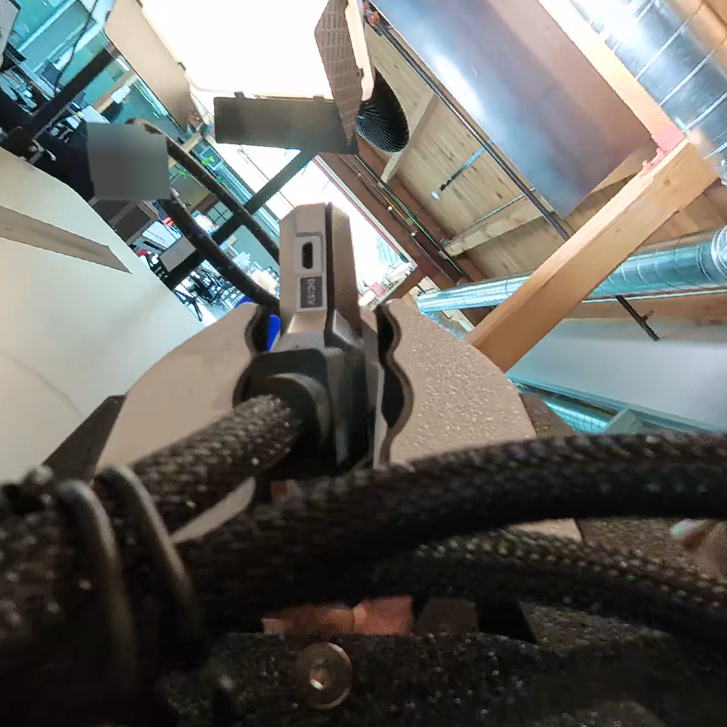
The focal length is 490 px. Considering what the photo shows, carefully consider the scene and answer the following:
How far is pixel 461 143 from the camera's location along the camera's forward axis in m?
4.592

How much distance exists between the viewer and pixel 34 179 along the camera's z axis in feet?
1.728

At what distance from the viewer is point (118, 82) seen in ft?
10.545

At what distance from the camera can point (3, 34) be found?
7.122 feet

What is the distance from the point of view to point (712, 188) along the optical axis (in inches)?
86.12

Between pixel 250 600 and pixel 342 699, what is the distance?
14mm

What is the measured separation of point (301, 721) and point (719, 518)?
5.0 cm

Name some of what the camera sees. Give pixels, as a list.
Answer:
- black braided cable [223, 436]

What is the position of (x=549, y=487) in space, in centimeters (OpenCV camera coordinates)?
(2.1, 1.4, 5.9)

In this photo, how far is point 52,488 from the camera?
5.8 centimetres

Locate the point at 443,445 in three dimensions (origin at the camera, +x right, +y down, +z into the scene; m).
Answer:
(0.013, 0.013, 0.084)

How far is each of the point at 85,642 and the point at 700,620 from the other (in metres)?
0.068

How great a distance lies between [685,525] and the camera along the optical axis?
0.360 m

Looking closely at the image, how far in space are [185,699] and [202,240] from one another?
0.150m

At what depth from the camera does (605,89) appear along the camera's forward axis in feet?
6.998
